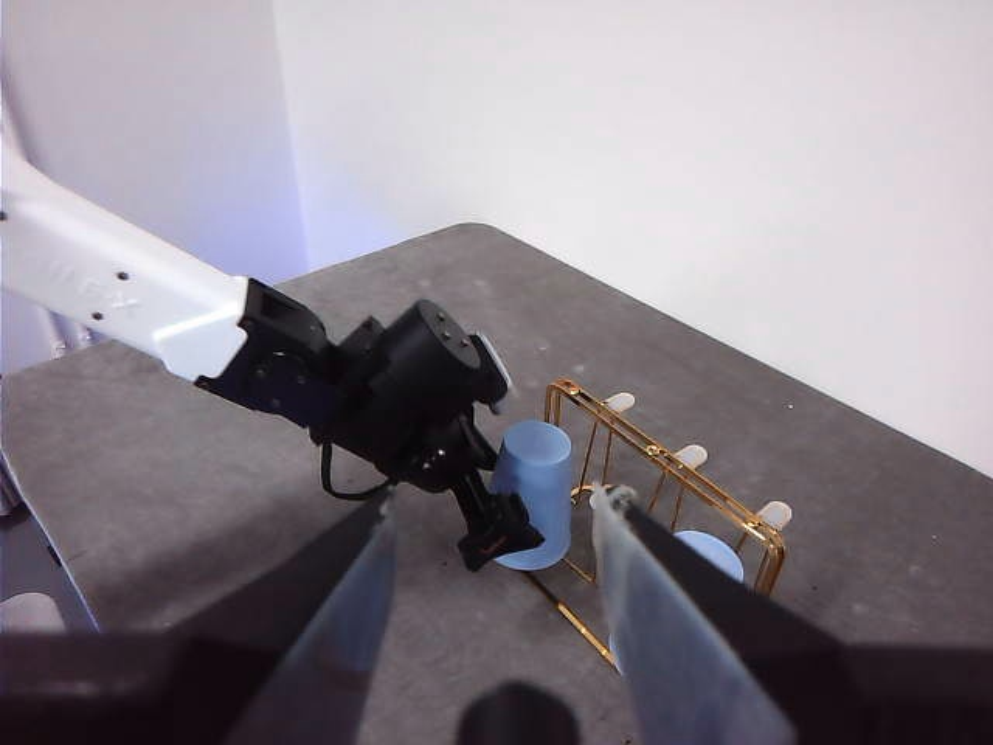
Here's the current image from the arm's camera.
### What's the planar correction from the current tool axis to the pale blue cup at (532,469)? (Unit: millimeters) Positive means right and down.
[20, 195]

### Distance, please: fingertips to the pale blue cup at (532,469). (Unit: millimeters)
411

